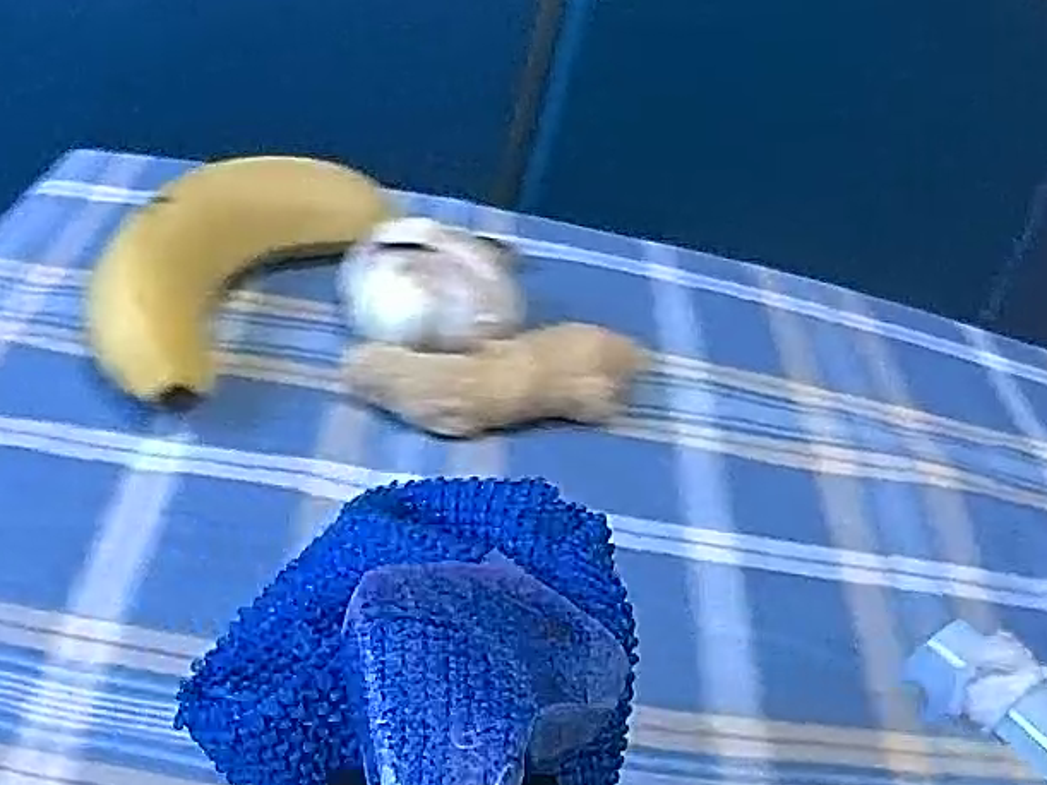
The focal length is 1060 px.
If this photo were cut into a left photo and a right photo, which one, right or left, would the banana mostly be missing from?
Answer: right
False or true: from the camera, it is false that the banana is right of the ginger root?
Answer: true
